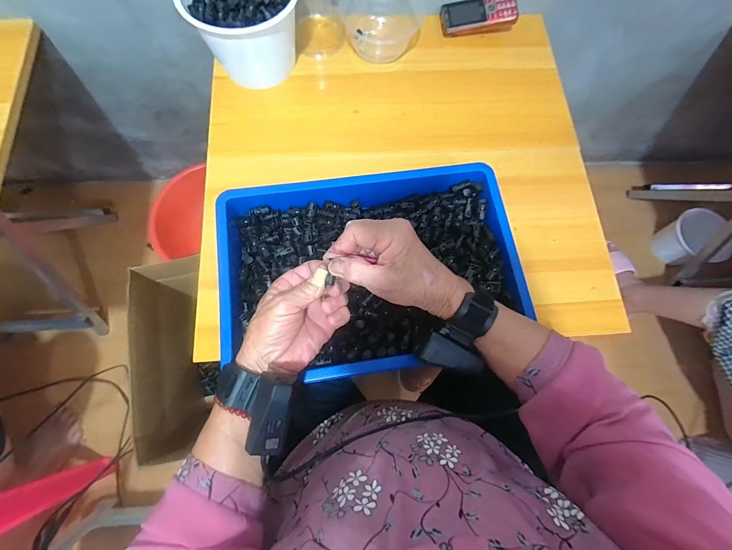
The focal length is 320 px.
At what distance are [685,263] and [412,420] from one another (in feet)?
3.467

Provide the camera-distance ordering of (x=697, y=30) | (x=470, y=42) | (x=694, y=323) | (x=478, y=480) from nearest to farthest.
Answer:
(x=478, y=480)
(x=470, y=42)
(x=697, y=30)
(x=694, y=323)

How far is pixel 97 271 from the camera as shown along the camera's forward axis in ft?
3.022

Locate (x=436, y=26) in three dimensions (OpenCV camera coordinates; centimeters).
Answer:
(13.2, -46.4, 59.1)

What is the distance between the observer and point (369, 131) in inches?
20.46

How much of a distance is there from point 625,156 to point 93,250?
1.718 m

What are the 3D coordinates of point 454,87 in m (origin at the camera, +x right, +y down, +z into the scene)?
(0.150, -0.317, 0.535)

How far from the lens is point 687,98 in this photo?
945mm

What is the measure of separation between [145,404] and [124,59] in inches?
26.54

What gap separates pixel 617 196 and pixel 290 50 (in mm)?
1203

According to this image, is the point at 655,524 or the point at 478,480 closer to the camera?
the point at 655,524

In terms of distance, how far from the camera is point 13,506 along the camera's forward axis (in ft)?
2.012

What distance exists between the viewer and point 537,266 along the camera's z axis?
0.464 meters

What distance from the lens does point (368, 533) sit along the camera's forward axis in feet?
0.816

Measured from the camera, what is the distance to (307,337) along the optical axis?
329 mm

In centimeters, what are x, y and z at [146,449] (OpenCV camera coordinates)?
(-40.6, 32.1, 58.3)

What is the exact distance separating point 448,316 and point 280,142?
1.292 ft

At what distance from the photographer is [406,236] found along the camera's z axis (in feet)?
0.956

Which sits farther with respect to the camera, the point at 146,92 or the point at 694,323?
the point at 694,323

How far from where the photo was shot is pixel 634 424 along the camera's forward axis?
27.7 cm

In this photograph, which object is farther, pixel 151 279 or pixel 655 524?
pixel 151 279

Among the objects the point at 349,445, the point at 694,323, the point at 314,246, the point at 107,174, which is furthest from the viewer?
the point at 107,174

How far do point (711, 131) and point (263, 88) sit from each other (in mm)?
1283
